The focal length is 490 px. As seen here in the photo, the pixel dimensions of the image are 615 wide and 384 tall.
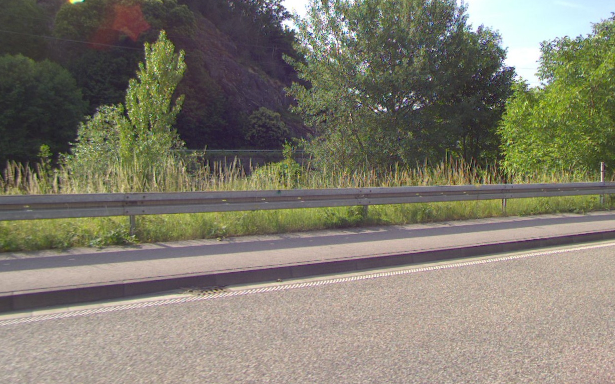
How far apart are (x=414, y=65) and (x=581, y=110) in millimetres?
10895

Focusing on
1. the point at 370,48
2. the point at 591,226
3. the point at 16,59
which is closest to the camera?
the point at 591,226

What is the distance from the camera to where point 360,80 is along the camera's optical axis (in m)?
25.6

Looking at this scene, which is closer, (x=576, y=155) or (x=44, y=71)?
(x=576, y=155)

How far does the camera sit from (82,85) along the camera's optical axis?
7196 cm

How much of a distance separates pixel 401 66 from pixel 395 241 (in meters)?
19.7

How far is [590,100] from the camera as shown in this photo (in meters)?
15.5

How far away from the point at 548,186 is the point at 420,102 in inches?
627

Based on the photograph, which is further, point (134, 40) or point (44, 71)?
point (134, 40)

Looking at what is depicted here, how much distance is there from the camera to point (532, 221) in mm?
9447

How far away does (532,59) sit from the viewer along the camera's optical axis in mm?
18025

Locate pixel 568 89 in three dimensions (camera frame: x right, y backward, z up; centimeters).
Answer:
(743, -1391, 280)

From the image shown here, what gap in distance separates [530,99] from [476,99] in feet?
54.2

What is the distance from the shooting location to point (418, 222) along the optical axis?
8926 mm

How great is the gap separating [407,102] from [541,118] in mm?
11488

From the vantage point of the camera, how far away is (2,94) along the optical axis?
55.2 meters

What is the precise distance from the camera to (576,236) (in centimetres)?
873

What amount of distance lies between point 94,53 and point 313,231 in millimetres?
76965

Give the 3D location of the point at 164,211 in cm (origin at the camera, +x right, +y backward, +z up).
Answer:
(-216, -748, -27)

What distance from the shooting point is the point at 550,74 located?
14.7 meters

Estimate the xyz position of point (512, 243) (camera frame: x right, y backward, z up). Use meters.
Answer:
(3.29, -8.02, -0.78)

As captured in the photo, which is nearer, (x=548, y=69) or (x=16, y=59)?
(x=548, y=69)

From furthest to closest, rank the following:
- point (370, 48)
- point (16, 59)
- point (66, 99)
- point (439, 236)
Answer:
point (66, 99), point (16, 59), point (370, 48), point (439, 236)
